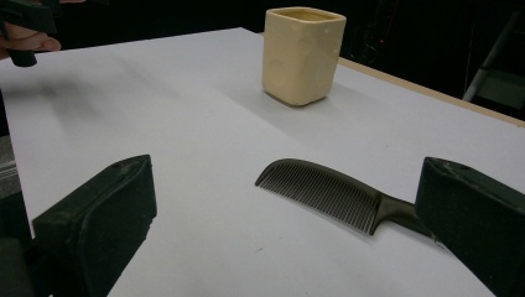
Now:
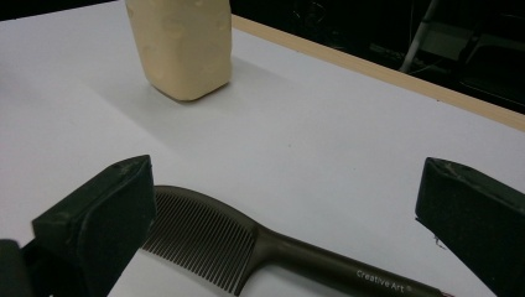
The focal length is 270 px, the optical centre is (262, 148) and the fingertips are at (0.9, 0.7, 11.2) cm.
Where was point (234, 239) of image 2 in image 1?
[361, 199]
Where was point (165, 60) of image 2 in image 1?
[290, 71]
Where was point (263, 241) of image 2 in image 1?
[386, 204]
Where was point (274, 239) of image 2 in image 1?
[397, 203]
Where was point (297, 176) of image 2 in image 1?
[399, 168]
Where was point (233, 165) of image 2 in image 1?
[344, 154]
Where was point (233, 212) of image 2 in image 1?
[357, 183]
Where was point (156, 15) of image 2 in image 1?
[295, 36]
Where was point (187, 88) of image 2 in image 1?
[301, 95]
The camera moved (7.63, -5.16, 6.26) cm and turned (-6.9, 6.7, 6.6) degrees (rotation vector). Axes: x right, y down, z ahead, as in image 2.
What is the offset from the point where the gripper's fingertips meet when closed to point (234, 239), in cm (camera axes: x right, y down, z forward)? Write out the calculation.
In image 1: (361, 199)
Lens distortion: small
Corrected for the turn = (361, 199) rotated by (6.9, -6.7, -6.6) degrees = (329, 155)
Disparity in x = 329 - 234 = 95 px
Pixels from centre = 329 - 262 = 67 px
Depth = (focal length × move right - pixels from centre × move ahead) / disparity = (270 × 7.63 - 67 × 6.26) / 95 = (2060.1 - 419.42) / 95 = 1640.68 / 95 = 17.3 cm
Right of the camera = (x - centre x) × depth / focal length = (234 - 262) × 17.3 / 270 = -1.8 cm
Down from the camera = (y - centre y) × depth / focal length = (239 - 148) × 17.3 / 270 = 5.8 cm
Offset = (right, down, depth) - fingertips = (-1.8, 5.8, 17.3) - (0.9, 0.7, 11.2) = (-2.7, 5.1, 6.1) cm
Would the fingertips close on that exact spot? no
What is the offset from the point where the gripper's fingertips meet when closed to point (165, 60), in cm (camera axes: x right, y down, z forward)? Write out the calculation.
In image 1: (290, 71)
Lens distortion: small
Corrected for the turn = (290, 71) rotated by (6.9, -6.7, -6.6) degrees = (248, 34)
Disparity in x = 248 - 165 = 83 px
Pixels from centre = 248 - 262 = -14 px
Depth = (focal length × move right - pixels from centre × move ahead) / disparity = (270 × 7.63 - (-14) × 6.26) / 83 = (2060.1 - (-87.64)) / 83 = 2147.74 / 83 = 25.9 cm
Right of the camera = (x - centre x) × depth / focal length = (165 - 262) × 25.9 / 270 = -9.3 cm
Down from the camera = (y - centre y) × depth / focal length = (60 - 148) × 25.9 / 270 = -8.4 cm
Offset = (right, down, depth) - fingertips = (-9.3, -8.4, 25.9) - (0.9, 0.7, 11.2) = (-10.2, -9.1, 14.7) cm
Would the fingertips close on that exact spot? no
